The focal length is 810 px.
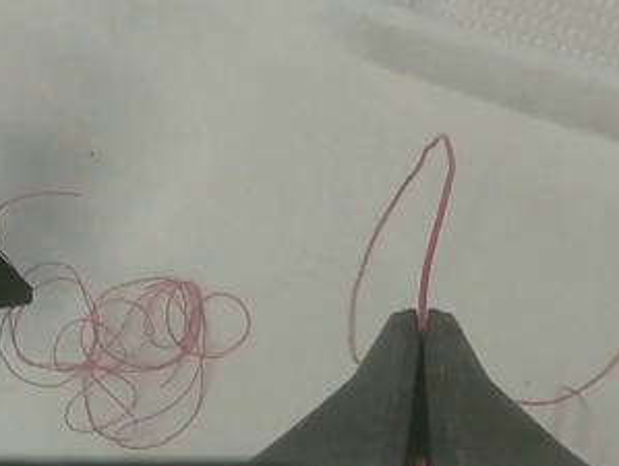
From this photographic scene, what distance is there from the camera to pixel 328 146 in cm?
60.7

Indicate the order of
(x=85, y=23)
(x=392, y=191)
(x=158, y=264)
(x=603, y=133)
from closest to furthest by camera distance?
(x=603, y=133) → (x=392, y=191) → (x=158, y=264) → (x=85, y=23)

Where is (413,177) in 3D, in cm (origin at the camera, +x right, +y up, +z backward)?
(7.6, 4.1, -57.5)

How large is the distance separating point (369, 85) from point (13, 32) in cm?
33.7

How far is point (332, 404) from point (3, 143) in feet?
2.17

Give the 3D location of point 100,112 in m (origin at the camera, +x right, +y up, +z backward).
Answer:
(-0.165, 0.098, -0.687)

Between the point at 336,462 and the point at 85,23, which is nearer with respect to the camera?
the point at 336,462

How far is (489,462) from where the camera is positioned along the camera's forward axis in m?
0.08

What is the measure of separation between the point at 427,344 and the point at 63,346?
540 mm

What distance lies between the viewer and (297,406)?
0.55 meters

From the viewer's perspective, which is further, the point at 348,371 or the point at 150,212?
the point at 150,212

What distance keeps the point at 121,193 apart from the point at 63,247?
60mm

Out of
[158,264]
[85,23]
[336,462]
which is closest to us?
[336,462]

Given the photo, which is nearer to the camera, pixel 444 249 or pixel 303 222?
pixel 444 249

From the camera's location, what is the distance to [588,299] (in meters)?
0.50

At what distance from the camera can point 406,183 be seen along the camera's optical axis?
0.57 metres

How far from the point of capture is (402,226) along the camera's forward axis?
0.56 metres

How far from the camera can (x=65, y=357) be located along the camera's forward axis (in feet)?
2.03

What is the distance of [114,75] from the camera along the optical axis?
0.70 meters

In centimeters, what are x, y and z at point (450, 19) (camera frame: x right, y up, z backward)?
(10.8, 16.2, -60.3)

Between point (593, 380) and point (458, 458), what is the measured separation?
44.3 cm

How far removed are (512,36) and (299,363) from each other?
0.28 m

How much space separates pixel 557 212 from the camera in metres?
0.53
